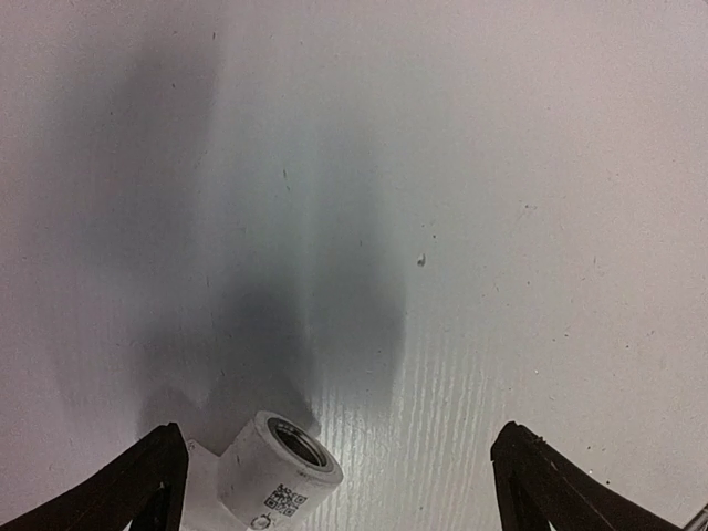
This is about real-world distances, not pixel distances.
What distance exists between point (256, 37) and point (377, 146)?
0.223ft

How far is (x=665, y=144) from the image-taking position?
0.206m

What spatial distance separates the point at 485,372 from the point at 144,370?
14.3 centimetres

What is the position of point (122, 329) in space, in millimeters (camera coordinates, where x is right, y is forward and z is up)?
(-81, 120, -26)

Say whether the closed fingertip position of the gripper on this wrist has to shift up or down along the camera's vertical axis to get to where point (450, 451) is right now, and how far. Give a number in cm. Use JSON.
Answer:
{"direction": "down", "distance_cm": 3.8}

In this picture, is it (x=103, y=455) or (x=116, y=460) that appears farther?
(x=103, y=455)

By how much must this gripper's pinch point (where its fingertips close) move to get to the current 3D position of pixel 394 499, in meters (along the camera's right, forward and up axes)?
(0.022, 0.054, -0.058)

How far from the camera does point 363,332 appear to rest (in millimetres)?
143

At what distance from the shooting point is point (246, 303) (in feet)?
0.432

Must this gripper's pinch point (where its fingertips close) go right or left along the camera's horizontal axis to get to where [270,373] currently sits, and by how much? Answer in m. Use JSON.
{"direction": "left", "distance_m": 0.028}

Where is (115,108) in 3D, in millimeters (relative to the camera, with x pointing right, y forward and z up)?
(-87, 118, 57)

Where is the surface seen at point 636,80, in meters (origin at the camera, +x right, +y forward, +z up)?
(0.216, 0.198, 0.132)

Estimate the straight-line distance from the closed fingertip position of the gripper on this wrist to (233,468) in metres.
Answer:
0.040

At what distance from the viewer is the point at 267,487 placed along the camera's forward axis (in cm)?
9.9

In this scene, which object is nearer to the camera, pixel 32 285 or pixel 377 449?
pixel 32 285

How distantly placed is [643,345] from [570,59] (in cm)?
19.2

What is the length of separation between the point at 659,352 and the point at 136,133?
0.340 m

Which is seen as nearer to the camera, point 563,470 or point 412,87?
point 563,470

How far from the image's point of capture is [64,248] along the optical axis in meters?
0.114

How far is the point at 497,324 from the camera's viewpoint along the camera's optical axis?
0.160m

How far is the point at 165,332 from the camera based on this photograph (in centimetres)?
12.4

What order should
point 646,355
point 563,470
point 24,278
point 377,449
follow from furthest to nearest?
point 646,355 → point 377,449 → point 24,278 → point 563,470

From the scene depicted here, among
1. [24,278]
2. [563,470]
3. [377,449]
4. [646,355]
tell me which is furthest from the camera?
[646,355]

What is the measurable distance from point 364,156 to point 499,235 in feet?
0.231

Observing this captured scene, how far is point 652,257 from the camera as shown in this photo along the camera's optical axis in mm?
197

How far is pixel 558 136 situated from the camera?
171mm

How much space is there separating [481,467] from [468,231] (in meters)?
0.117
